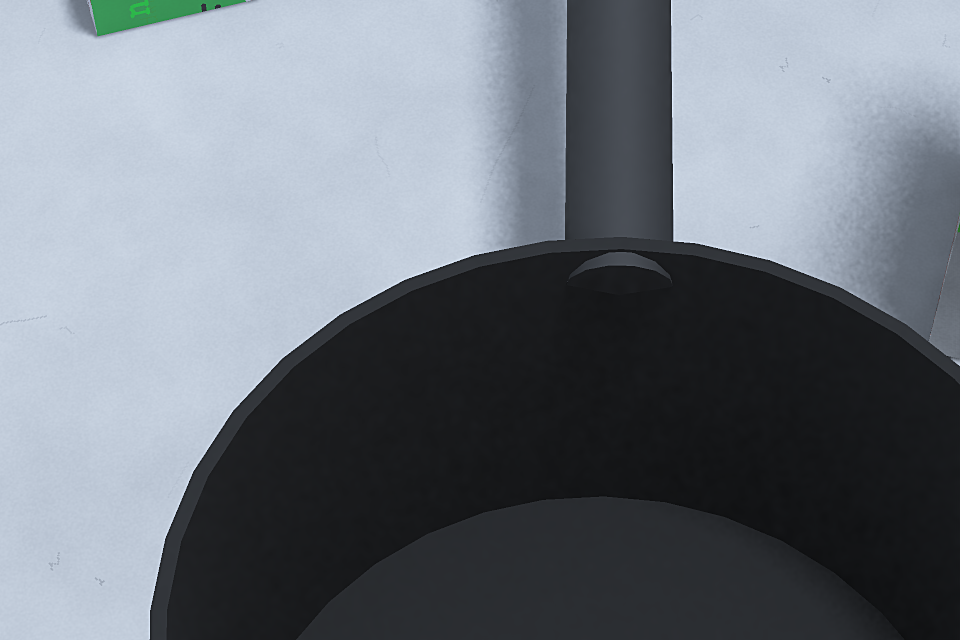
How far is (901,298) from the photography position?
23.41 inches

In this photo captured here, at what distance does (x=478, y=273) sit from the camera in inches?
19.07

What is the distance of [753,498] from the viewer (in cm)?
54.4

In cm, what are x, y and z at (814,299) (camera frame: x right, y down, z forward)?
(6.5, -0.4, 48.1)

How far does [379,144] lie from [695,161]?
8.0cm

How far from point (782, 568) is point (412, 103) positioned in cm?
16.2

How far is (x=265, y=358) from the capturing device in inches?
23.03

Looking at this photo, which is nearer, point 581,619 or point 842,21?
point 581,619

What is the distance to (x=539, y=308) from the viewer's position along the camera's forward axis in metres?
0.499

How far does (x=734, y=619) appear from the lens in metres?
0.540

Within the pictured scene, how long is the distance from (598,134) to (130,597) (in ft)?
0.496

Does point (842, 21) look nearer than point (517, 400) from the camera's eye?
No

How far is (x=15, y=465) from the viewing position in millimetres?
568

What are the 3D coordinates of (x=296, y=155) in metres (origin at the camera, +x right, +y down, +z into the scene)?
(-0.046, -0.041, 0.620)

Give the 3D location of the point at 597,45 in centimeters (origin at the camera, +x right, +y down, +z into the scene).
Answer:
(2.4, -5.6, 50.6)

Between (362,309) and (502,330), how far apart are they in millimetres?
37

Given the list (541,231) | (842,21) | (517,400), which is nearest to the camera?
(517,400)

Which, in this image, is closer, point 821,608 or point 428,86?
point 821,608

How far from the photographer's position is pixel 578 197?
49.5 cm

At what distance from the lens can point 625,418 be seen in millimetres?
532

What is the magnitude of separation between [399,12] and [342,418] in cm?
18.2

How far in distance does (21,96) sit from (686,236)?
174 millimetres

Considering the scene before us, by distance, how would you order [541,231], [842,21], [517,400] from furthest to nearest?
[842,21] > [541,231] > [517,400]
